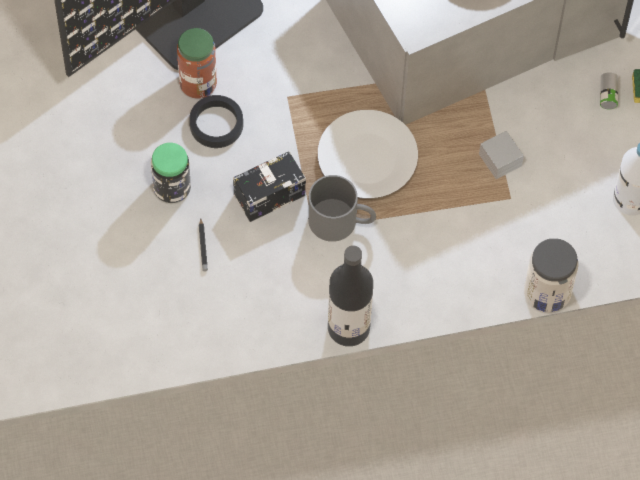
Measure the straight-line distance from the jar at [551, 275] to the pencil at [203, 246].
Answer: Around 0.64m
Compute the depth of the point at [579, 253] in camera coordinates.
Answer: Around 4.45m
Estimate the true distance between the box at [269, 186] and the point at [575, 261].
Answer: Around 0.57m
camera to the pencil at [203, 246] distance pls
Answer: Around 4.44m
Please estimate how far the point at [579, 253] lies from the point at [361, 322].
Answer: Around 0.45m
Has the jar at [551, 275] got more than 9m of space between it and the camera? Write 1 for yes and 0 for no.
Answer: 0
